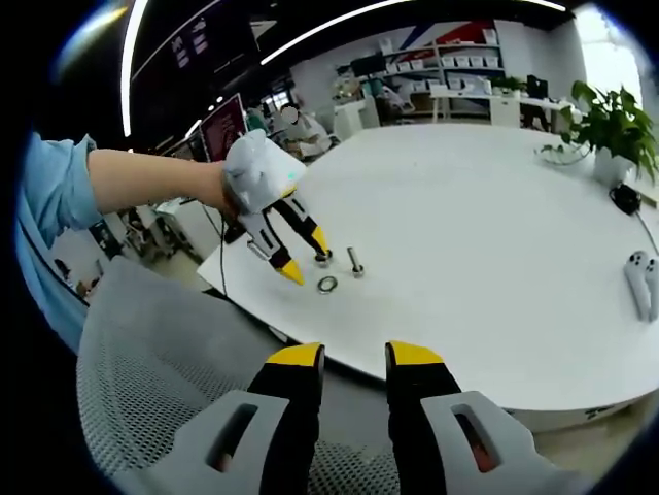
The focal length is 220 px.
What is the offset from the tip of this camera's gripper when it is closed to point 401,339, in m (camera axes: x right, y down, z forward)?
(0.061, 0.064, 0.132)

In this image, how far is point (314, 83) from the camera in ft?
12.626

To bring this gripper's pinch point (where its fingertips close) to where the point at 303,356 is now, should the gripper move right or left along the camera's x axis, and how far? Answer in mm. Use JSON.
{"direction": "left", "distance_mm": 31}

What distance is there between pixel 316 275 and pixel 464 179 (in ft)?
1.442

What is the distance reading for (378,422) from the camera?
187mm

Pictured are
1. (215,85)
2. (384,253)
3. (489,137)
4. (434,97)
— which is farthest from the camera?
(215,85)

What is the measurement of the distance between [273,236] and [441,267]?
0.254 metres

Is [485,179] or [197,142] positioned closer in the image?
[485,179]

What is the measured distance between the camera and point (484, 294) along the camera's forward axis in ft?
0.858

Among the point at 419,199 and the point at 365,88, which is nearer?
the point at 419,199

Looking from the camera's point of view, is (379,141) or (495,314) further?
(379,141)

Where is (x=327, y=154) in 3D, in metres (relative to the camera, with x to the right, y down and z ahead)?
(-0.084, -0.459, 0.999)

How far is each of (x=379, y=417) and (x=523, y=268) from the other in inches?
11.82

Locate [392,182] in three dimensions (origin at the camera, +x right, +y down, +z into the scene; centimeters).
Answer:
(13.2, -18.4, 57.9)

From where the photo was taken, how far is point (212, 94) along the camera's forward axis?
325.9 centimetres

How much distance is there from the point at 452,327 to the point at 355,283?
17.1 cm

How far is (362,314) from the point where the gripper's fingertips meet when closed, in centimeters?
18.5

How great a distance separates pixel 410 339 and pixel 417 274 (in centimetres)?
11.0

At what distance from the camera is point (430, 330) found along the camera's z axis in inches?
10.05

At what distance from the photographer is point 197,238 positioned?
80.80 inches

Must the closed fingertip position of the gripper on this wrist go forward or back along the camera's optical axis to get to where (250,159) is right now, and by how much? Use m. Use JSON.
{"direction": "forward", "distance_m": 0.042}

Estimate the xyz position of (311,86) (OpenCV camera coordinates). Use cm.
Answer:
(-76.5, -366.8, 391.2)

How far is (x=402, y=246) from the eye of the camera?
1.262ft

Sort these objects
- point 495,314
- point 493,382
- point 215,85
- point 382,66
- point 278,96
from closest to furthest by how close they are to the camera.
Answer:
point 493,382, point 495,314, point 382,66, point 215,85, point 278,96

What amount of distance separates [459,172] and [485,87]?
2.791 m

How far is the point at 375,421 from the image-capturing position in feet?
0.621

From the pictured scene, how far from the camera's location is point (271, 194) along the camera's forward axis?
0.651ft
